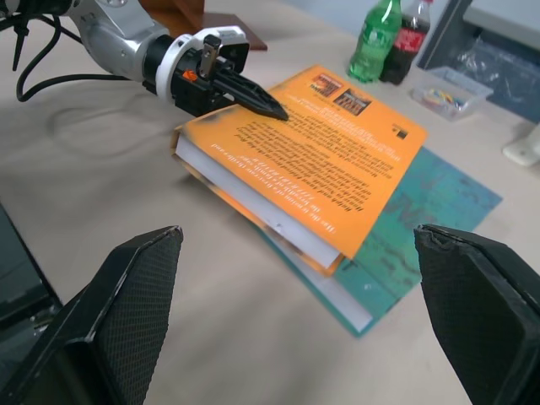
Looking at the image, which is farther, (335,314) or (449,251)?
(335,314)

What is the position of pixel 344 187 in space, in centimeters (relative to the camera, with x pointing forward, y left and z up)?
(26.2, -6.2, 1.1)

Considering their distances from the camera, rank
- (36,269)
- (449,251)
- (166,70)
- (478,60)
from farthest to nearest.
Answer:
(478,60)
(166,70)
(36,269)
(449,251)

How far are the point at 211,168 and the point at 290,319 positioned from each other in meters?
0.131

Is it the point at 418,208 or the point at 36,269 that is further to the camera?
the point at 418,208

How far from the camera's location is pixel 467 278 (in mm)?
72

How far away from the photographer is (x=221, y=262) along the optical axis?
26.2 centimetres

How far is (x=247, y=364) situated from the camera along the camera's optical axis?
8.27 inches

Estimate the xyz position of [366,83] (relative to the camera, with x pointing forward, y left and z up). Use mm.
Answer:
(589, -180, 211)

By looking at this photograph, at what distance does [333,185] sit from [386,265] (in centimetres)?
7.7

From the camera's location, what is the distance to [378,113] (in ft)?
1.169

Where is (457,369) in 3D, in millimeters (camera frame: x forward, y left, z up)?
(75, -44, -39)

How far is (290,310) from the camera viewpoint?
24.4 cm

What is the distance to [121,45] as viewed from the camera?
30.2cm

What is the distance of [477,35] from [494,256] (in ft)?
3.388

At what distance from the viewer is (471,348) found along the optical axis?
0.070 metres

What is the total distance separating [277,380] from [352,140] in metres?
0.214

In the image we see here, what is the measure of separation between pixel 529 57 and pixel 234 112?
0.923 metres

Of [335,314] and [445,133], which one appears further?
[445,133]

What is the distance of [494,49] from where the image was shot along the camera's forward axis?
86.1 centimetres

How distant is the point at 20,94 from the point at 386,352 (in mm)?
444

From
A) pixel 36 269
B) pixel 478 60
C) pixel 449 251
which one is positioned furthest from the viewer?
pixel 478 60

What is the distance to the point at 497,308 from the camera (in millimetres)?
62
